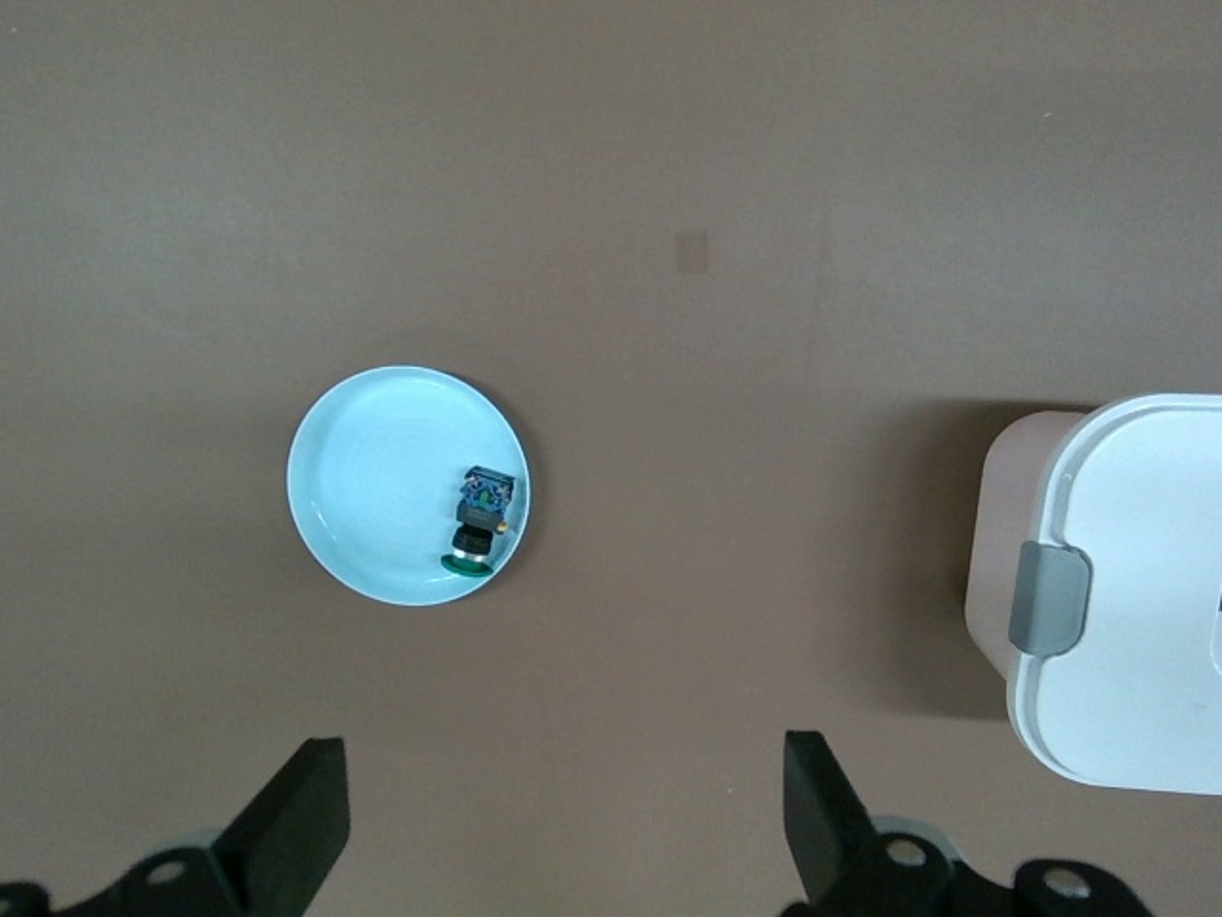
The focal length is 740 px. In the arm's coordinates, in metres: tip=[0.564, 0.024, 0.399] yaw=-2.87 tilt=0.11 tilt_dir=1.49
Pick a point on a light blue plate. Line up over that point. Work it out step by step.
Light blue plate: pixel (384, 449)
Going straight down, the gripper lands at: (624, 446)
Gap right in the image: about -0.183 m
Gap up in the image: about 0.001 m
Image right, in the arm's axes = (cos(yaw), sin(yaw)) = (cos(-2.87), sin(-2.87)) = (-0.963, -0.268)
Image up, in the arm's axes = (-sin(yaw), cos(yaw)) = (0.268, -0.963)
Move = gap right * image right + gap up * image up = -0.183 * (-0.963, -0.268) + 0.001 * (0.268, -0.963) = (0.176, 0.048) m
Goal = tip + move = (0.564, 0.024) + (0.176, 0.048) = (0.740, 0.072) m
Distance to move = sqrt(0.176^2 + 0.048^2) = 0.182 m
Lined up already (within 0.02 m)? 0.182 >= 0.02, so no
